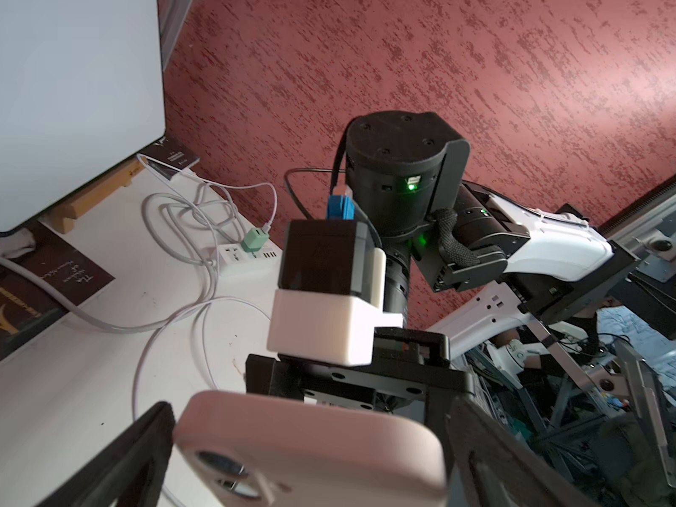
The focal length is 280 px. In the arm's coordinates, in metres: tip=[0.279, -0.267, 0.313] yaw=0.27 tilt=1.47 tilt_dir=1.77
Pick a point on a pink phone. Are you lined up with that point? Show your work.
Pink phone: pixel (304, 443)
Going straight down, the gripper lands: below the image
Error right in the image: about -0.013 m
Error up in the image: about -0.017 m (measured in the arm's xy plane; from this camera angle, the point appears above the landing spot)
Image right, in the arm's axes = (cos(yaw), sin(yaw)) = (cos(0.27), sin(0.27)) = (0.964, 0.267)
Image up, in the arm's axes = (-sin(yaw), cos(yaw)) = (-0.267, 0.964)
Move = error right * image right + error up * image up = -0.013 * (0.964, 0.267) + (-0.017) * (-0.267, 0.964) = (-0.008, -0.020) m
Goal = tip + move = (0.279, -0.267) + (-0.008, -0.020) = (0.271, -0.287) m
Distance to move = sqrt((-0.008)^2 + (-0.020)^2) = 0.022 m
Lined up (within 0.02 m)? 0.022 >= 0.02, so no
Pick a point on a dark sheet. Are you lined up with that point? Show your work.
Dark sheet: pixel (11, 303)
Going straight down, the gripper lands: below the image
Error right in the image: about -0.183 m
Error up in the image: about 0.170 m
Image right, in the arm's axes = (cos(yaw), sin(yaw)) = (cos(0.27), sin(0.27)) = (0.964, 0.267)
Image up, in the arm's axes = (-sin(yaw), cos(yaw)) = (-0.267, 0.964)
Move = error right * image right + error up * image up = -0.183 * (0.964, 0.267) + 0.170 * (-0.267, 0.964) = (-0.222, 0.115) m
Goal = tip + move = (0.279, -0.267) + (-0.222, 0.115) = (0.057, -0.152) m
Distance to move = sqrt((-0.222)^2 + 0.115^2) = 0.250 m
Lined up (within 0.02 m)? 0.250 >= 0.02, so no
